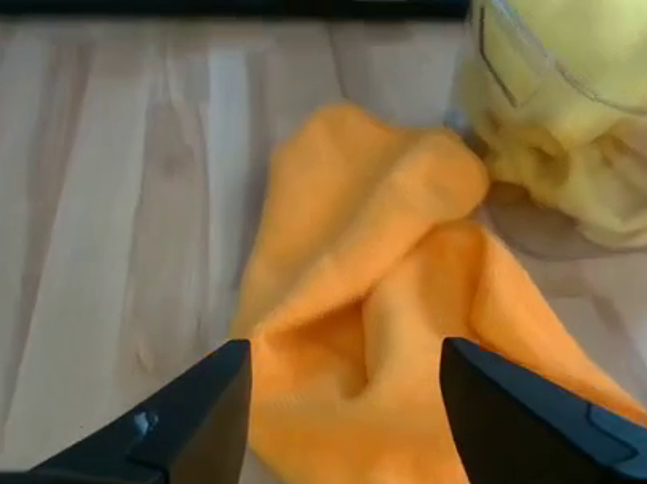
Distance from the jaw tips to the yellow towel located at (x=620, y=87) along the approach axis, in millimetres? 150 mm more.
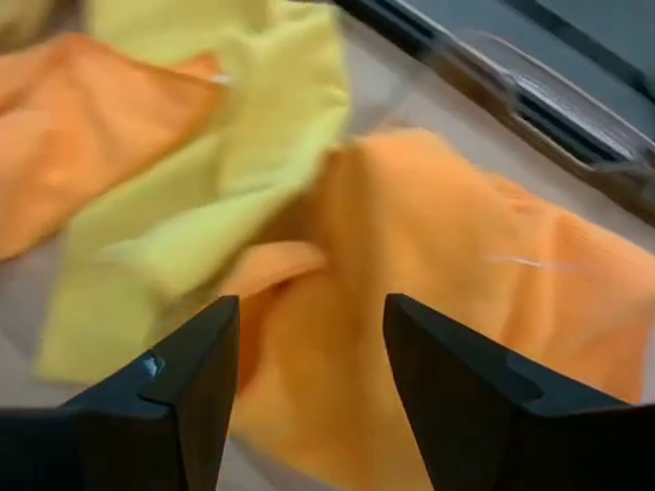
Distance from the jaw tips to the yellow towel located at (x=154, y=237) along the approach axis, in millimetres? 100 mm more.
